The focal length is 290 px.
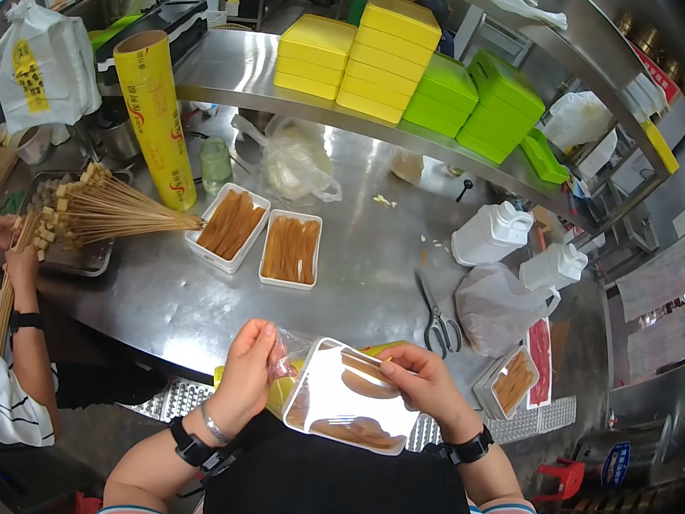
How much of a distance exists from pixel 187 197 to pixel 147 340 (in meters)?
0.329

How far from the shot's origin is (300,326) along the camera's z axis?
0.577m

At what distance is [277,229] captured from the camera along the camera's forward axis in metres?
0.628

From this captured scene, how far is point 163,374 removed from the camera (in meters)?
0.997

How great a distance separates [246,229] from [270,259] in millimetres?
82

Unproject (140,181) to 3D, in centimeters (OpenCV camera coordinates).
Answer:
(-59.0, -22.1, 68.1)

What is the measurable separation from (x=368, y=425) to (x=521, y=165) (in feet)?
1.972

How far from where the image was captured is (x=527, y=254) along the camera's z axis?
2.758 feet

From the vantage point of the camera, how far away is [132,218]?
18.24 inches

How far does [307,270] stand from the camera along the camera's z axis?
24.73 inches

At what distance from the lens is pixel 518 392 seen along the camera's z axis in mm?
576

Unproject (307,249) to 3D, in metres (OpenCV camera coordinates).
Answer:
(-0.077, -0.017, 0.640)

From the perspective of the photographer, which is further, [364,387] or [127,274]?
[127,274]

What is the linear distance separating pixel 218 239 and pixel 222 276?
0.272 ft

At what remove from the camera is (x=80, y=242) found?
458mm

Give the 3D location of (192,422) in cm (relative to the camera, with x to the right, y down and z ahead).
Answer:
(-16.2, 18.9, 25.5)

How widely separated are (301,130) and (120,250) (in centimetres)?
52.2

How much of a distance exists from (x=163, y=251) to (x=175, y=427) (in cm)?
42.8

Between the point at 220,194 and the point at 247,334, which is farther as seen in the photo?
the point at 220,194

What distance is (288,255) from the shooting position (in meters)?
0.619
